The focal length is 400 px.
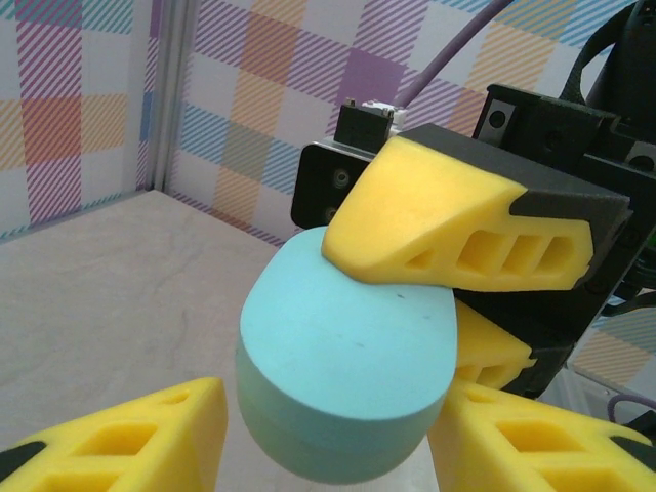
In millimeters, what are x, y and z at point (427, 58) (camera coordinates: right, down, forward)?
(154, -274, 582)

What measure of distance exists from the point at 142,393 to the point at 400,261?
1.284 ft

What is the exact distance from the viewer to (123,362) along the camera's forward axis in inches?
16.22

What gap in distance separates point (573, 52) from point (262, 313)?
630mm

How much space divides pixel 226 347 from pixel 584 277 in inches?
16.81

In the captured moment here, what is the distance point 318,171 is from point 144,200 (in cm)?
61.4

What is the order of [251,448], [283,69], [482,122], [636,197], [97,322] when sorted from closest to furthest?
1. [636,197]
2. [482,122]
3. [251,448]
4. [97,322]
5. [283,69]

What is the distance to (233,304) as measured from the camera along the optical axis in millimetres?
543

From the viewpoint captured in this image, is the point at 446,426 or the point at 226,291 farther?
the point at 226,291

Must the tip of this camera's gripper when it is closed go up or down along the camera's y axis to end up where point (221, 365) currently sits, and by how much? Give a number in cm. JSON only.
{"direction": "down", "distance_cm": 9.7}

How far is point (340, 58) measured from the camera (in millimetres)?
621

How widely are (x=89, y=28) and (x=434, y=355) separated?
66.0 centimetres

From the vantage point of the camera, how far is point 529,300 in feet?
0.42

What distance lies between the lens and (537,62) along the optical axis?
541 millimetres

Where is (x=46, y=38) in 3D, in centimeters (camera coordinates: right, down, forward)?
(-34.2, -25.9, 49.4)

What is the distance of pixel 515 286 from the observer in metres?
0.09

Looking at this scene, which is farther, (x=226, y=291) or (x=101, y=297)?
(x=226, y=291)

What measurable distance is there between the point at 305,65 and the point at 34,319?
1.677 ft

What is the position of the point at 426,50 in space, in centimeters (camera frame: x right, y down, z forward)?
(15.2, -28.5, 57.9)

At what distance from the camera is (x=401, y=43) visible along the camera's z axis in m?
0.59

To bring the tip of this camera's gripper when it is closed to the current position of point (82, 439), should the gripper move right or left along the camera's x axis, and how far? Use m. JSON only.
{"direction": "left", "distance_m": 0.041}

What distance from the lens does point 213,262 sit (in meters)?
0.61

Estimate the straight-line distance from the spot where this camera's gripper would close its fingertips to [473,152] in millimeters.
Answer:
70

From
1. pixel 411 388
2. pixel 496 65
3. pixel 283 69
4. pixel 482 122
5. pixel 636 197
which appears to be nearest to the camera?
pixel 411 388

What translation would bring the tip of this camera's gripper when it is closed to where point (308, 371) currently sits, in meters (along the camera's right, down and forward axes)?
(-0.003, -0.016, -0.030)

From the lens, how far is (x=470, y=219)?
0.257 ft

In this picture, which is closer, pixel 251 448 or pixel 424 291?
pixel 424 291
